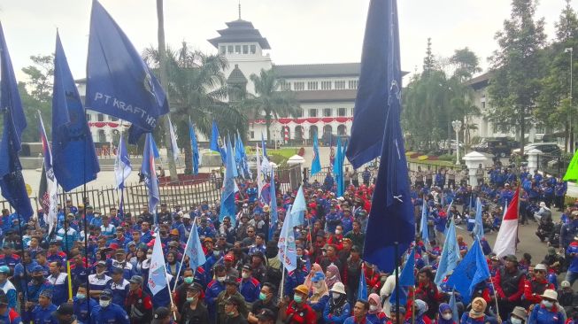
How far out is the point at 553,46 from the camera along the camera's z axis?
29.6m

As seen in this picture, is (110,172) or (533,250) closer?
(533,250)

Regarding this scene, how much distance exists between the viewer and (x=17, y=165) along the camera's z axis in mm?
5859

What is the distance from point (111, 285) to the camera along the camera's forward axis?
6395 mm

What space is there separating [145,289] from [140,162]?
35531 mm

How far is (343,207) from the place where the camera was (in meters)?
11.1

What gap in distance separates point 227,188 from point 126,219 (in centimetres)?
361

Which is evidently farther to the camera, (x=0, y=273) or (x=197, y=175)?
(x=197, y=175)

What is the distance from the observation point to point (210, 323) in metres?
5.92

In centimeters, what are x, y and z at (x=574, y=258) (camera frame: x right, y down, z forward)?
(504, 171, 812)

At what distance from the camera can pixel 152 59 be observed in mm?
22984

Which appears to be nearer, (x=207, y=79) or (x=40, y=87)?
(x=207, y=79)

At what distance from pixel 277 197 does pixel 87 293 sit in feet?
31.6

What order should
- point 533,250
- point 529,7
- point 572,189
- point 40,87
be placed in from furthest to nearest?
point 40,87
point 529,7
point 572,189
point 533,250

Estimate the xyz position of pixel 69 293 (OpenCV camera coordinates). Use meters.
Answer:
(-3.09, 1.85, 6.49)

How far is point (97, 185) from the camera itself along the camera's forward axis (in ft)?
88.0

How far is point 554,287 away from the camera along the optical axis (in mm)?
6852

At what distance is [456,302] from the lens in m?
6.69

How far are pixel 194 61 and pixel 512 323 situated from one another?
68.8 feet

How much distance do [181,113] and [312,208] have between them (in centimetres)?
1289

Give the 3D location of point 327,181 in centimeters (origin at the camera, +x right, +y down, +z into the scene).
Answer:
(165, 83, 2000)

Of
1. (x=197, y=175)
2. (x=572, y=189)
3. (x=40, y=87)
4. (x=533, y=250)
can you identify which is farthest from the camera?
(x=40, y=87)

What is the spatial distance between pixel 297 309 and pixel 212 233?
5167mm
